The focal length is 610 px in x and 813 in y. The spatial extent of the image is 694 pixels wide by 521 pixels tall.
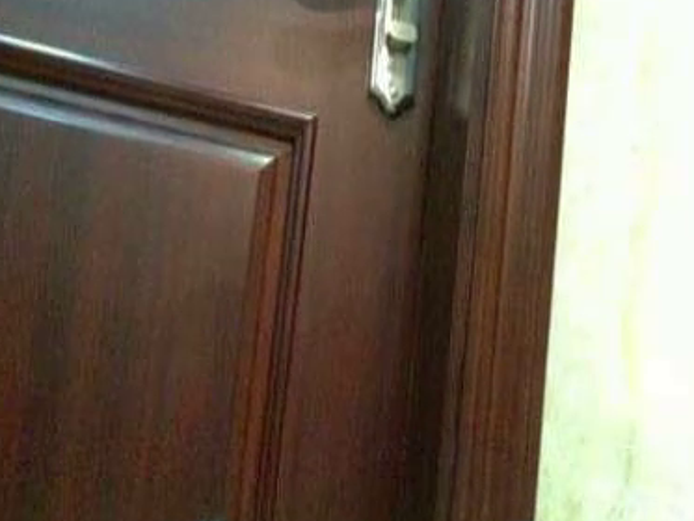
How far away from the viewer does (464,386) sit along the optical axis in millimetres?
490

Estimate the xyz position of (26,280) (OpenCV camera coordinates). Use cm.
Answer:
(-27.9, 1.3, 52.9)

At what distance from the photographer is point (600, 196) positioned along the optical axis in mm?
539

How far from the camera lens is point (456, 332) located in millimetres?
503

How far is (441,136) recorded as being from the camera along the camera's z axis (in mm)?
585

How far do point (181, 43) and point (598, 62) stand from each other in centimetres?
37.4

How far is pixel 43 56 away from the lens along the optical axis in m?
0.55

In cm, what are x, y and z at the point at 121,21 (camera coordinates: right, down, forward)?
(-20.4, -16.1, 56.6)

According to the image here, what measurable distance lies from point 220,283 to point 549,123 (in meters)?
0.30

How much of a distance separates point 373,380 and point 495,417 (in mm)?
138

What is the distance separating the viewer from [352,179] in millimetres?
596

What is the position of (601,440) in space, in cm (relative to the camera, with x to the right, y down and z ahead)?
(21.8, 11.6, 51.6)

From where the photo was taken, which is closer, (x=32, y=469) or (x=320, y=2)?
(x=32, y=469)

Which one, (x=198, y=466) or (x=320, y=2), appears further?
(x=320, y=2)

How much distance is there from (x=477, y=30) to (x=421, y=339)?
0.693 feet

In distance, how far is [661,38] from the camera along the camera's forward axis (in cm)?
56.6

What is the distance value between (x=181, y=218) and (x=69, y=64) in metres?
0.14

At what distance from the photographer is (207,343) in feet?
1.83

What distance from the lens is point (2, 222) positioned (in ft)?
1.74

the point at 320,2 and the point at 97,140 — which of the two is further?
the point at 320,2

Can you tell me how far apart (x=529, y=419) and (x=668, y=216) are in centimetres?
19.8
